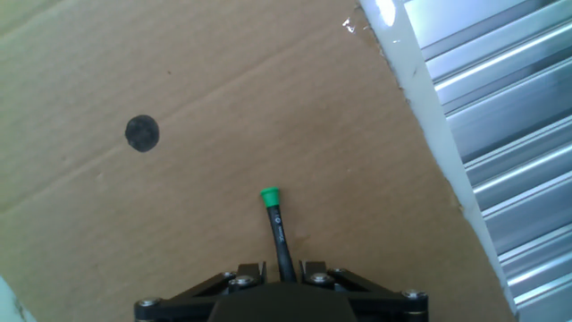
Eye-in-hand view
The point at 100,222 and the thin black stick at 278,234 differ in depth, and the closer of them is the thin black stick at 278,234.
